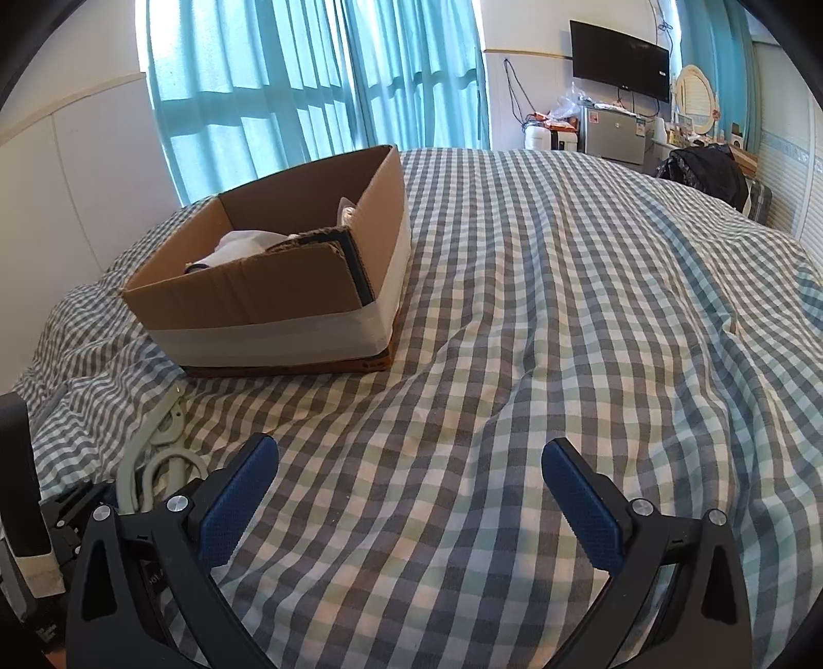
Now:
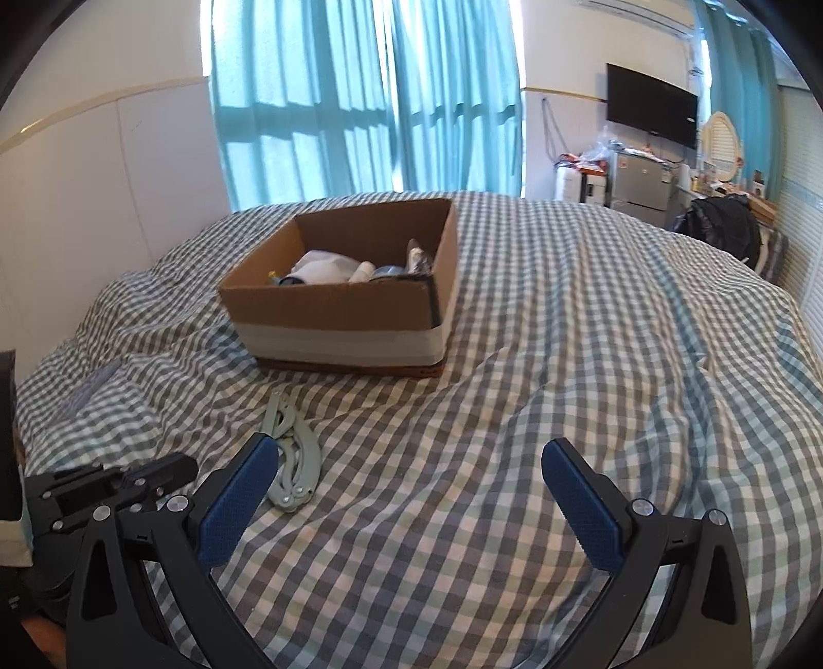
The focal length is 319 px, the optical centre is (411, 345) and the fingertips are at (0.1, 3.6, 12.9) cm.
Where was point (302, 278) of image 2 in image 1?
[207, 263]
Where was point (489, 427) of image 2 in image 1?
[456, 439]
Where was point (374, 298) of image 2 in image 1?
[279, 274]
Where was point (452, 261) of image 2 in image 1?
[391, 216]
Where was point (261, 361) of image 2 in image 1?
[188, 370]
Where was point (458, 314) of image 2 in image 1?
[412, 284]
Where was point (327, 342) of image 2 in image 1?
[240, 340]
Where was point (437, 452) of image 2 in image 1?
[382, 483]
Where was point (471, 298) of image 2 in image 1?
[428, 263]
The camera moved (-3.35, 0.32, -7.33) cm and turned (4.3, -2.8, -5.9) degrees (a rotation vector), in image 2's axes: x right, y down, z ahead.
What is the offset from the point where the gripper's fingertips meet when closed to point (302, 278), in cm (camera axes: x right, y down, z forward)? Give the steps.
In image 1: (207, 263)
Lens distortion: too large to triangulate
Estimated depth ≈ 28.5 cm
Right of the camera ≈ -10.4 cm
Down from the camera ≈ -6.4 cm
Offset = (right, down, depth) - fingertips = (-10.4, -6.4, 28.5) - (0.1, 3.6, 12.9) = (-10.5, -10.0, 15.6) cm
Between the fingers? no
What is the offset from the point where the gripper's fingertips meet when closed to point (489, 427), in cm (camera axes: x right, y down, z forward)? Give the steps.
In image 1: (456, 439)
Lens distortion: small
Without the rotation = (456, 439) rotated by (-4.3, 2.8, 5.9) degrees = (462, 472)
Parallax in y = 472 - 427 = 45 px
Pixels from centre = 472 - 345 = 127 px
Depth = (focal length × move down - pixels from centre × move ahead) / parallax = (319 × 0.32 - 127 × (-7.33)) / 45 = (102.08 - (-930.91)) / 45 = 1032.99 / 45 = 23.0 cm
Right of the camera ≈ 5.8 cm
Down from the camera ≈ 6.1 cm
Offset = (right, down, depth) - fingertips = (5.8, 6.1, 23.0) - (0.1, 3.6, 12.9) = (5.7, 2.5, 10.1) cm
Between the fingers? no
